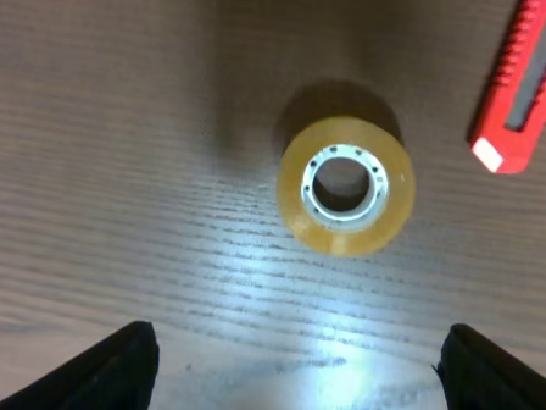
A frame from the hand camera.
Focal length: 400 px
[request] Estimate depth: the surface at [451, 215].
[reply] 0.174 meters
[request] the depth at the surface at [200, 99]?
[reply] 0.170 meters
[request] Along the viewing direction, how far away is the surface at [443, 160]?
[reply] 0.168 meters
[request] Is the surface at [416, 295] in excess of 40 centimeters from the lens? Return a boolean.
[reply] False
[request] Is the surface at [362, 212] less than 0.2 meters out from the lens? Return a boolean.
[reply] True
